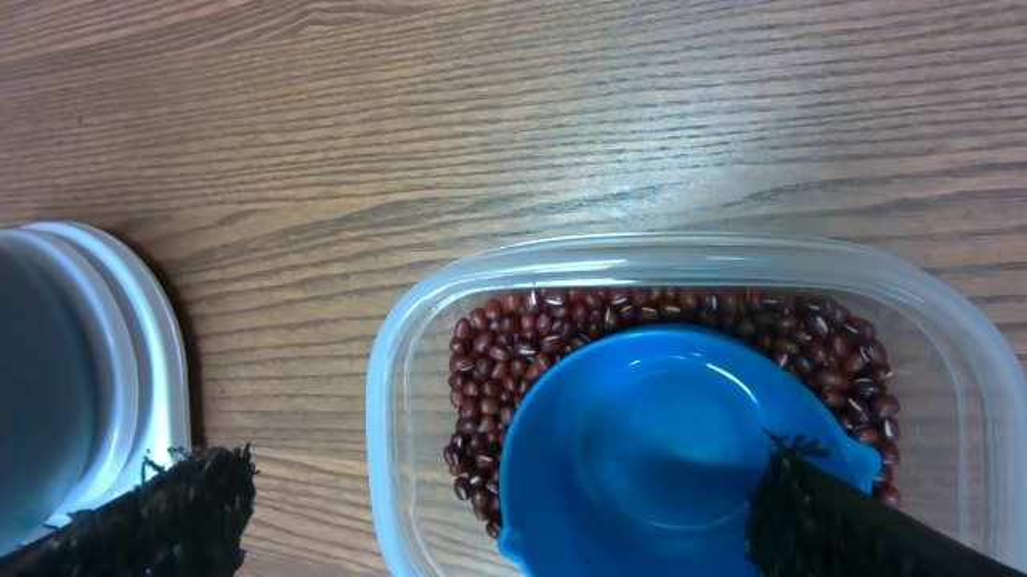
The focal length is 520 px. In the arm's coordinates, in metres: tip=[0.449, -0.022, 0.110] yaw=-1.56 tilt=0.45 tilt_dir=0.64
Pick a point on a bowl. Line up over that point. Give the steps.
Bowl: pixel (942, 398)
Spot straight below the gripper: (558, 403)
Gap right in the picture ≈ 0.117 m
Gap up in the picture ≈ -0.007 m
Picture right, in the arm's axes = (cos(yaw), sin(yaw)) = (cos(-1.56), sin(-1.56)) = (0.011, -1.000)
Picture up, in the arm's axes = (-sin(yaw), cos(yaw)) = (1.000, 0.011)
Move = gap right · picture right + gap up · picture up = 0.117 · (0.011, -1.000) + (-0.007) · (1.000, 0.011) = (-0.006, -0.117) m
New position = tip + move = (0.449, -0.022) + (-0.006, -0.117) = (0.443, -0.139) m
Distance to move = √((-0.006)² + (-0.117)²) = 0.117 m
Lined up already (within 0.02 m)? 0.117 ≥ 0.02, so no
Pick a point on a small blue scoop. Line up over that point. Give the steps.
Small blue scoop: pixel (636, 451)
Spot straight below the gripper: (558, 403)
Gap right in the picture ≈ 0.020 m
Gap up in the picture ≈ -0.016 m
Picture right, in the arm's axes = (cos(yaw), sin(yaw)) = (cos(-1.56), sin(-1.56)) = (0.011, -1.000)
Picture up, in the arm's axes = (-sin(yaw), cos(yaw)) = (1.000, 0.011)
Move = gap right · picture right + gap up · picture up = 0.020 · (0.011, -1.000) + (-0.016) · (1.000, 0.011) = (-0.016, -0.020) m
New position = tip + move = (0.449, -0.022) + (-0.016, -0.020) = (0.433, -0.042) m
Distance to move = √((-0.016)² + (-0.020)²) = 0.026 m
Lined up already (within 0.02 m)? 0.026 ≥ 0.02, so no
